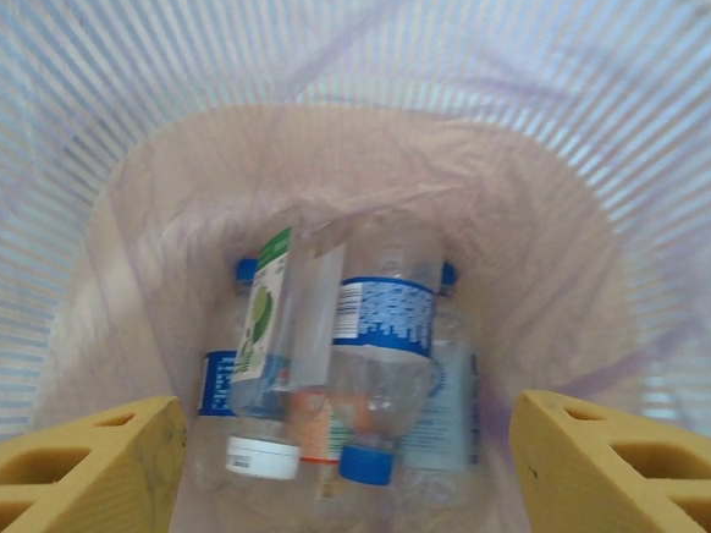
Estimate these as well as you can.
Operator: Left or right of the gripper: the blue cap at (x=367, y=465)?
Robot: right
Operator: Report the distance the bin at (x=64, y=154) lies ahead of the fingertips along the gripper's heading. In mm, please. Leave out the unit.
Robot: 104
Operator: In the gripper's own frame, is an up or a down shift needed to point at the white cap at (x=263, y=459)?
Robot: down
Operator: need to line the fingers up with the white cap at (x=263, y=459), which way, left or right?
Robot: left
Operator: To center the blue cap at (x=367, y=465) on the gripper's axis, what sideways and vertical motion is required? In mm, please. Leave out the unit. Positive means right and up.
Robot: 13, -153
